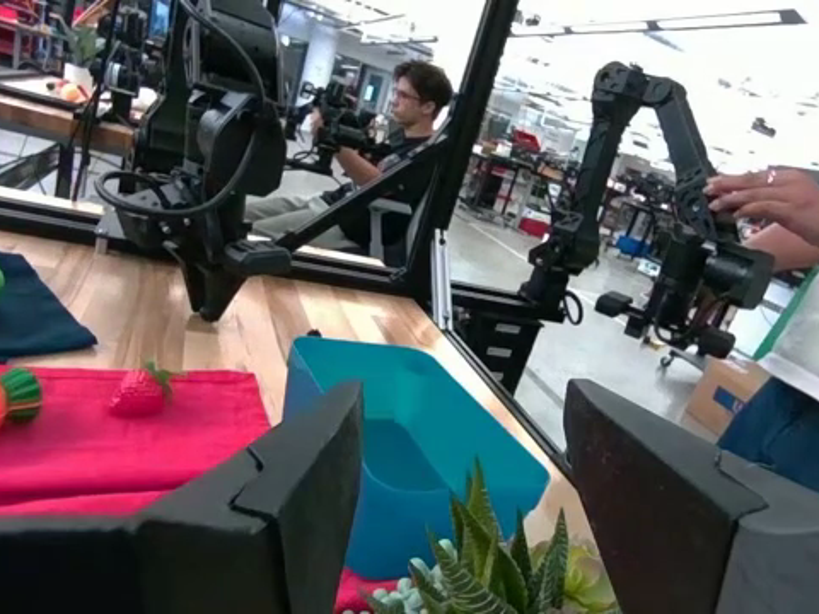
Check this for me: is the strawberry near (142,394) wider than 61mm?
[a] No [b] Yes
[a]
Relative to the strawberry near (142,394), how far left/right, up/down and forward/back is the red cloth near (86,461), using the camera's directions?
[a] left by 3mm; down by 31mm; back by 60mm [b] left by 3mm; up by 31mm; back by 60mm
[a]
